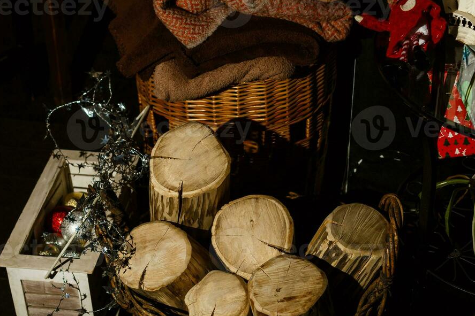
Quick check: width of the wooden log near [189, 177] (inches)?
5.4 in
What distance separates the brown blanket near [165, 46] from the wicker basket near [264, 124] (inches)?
10.1 in
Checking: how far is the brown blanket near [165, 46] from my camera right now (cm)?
213.0 cm
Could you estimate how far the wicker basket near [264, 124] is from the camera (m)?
2.228 m
